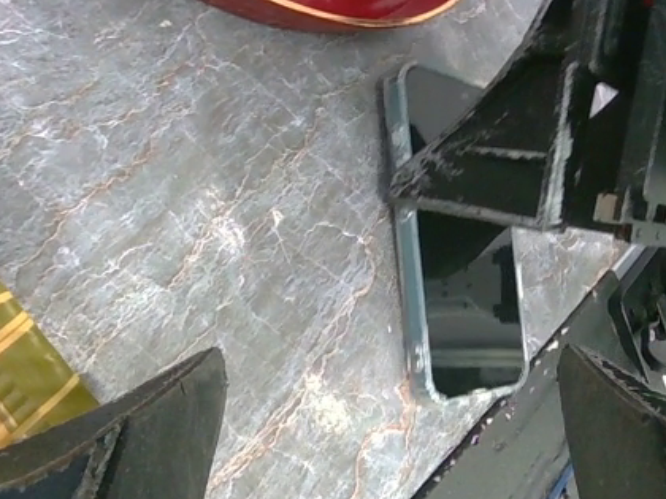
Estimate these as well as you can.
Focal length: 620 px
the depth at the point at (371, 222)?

0.261 m.

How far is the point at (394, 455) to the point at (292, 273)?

0.084 m.

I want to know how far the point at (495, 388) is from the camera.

0.276 m.

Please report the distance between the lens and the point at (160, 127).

0.209 m.

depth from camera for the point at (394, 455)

0.243 m.

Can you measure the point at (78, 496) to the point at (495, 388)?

0.222 m.

